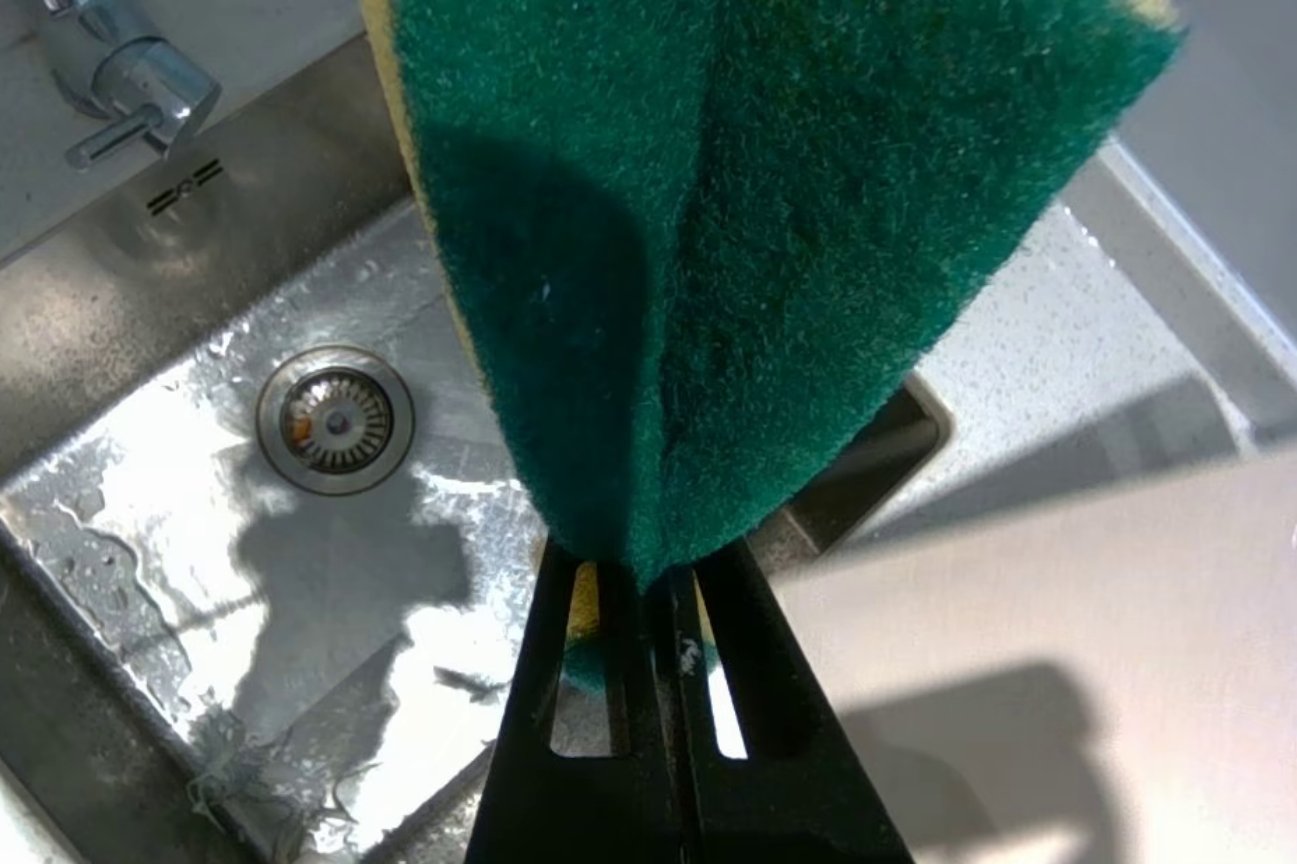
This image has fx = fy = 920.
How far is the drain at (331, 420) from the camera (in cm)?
70.0
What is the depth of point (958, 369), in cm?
53.7
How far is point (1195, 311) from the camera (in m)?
0.55
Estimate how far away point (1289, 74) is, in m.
0.45
